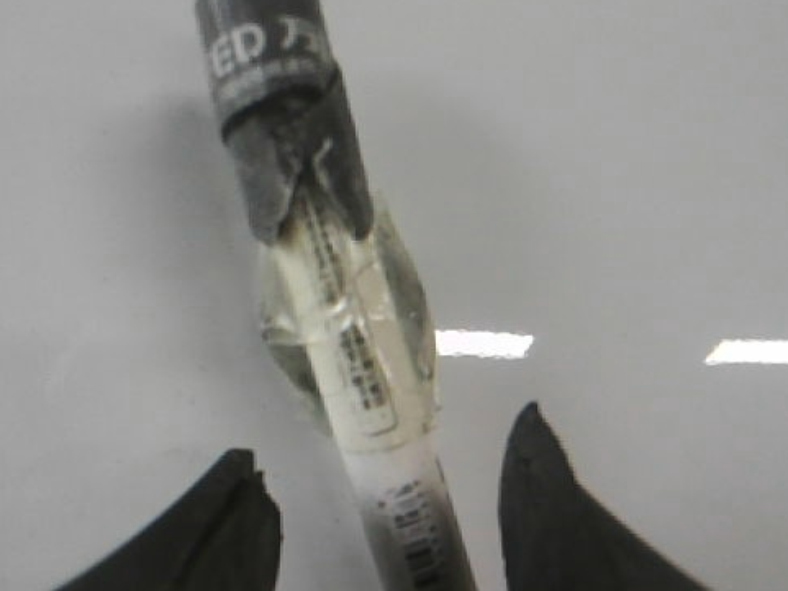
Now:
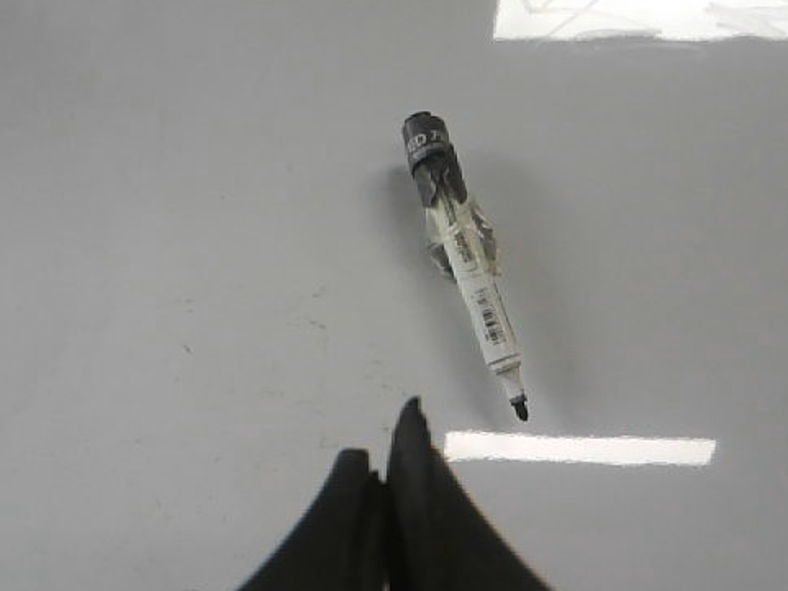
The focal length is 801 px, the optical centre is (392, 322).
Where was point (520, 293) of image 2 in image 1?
[482, 441]
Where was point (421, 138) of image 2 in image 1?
[253, 38]
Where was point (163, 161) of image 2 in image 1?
out of view
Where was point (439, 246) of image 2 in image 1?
[296, 348]
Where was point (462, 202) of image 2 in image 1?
[363, 235]
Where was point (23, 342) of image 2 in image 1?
out of view
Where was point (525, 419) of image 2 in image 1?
out of view
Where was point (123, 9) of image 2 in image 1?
out of view
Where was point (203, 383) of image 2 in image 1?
out of view
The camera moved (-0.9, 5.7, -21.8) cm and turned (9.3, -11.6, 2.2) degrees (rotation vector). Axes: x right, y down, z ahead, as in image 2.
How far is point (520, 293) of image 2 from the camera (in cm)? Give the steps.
Same point in image 1: (482, 441)
Lens distortion: small
Corrected for the turn = (482, 441) rotated by (-9.3, 11.6, -2.2) degrees = (668, 581)
Parallax in y = 581 - 293 = 288 px
Pixels from centre = 581 - 322 = 259 px
Depth = (focal length × move down - pixels from centre × move ahead) / parallax = (801 × 5.7 - 259 × (-21.8)) / 288 = (4565.7 - (-5646.2)) / 288 = 10211.9 / 288 = 35.5 cm
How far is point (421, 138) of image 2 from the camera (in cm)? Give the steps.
Same point in image 1: (253, 38)
Lens distortion: small
Corrected for the turn = (253, 38) rotated by (-9.3, 11.6, -2.2) degrees = (411, 183)
Parallax in y = 183 - 138 = 45 px
Pixels from centre = 183 - 322 = -139 px
Depth = (focal length × move down - pixels from centre × move ahead) / parallax = (801 × 5.7 - (-139) × (-21.8)) / 45 = (4565.7 - 3030.2) / 45 = 1535.5 / 45 = 34.1 cm
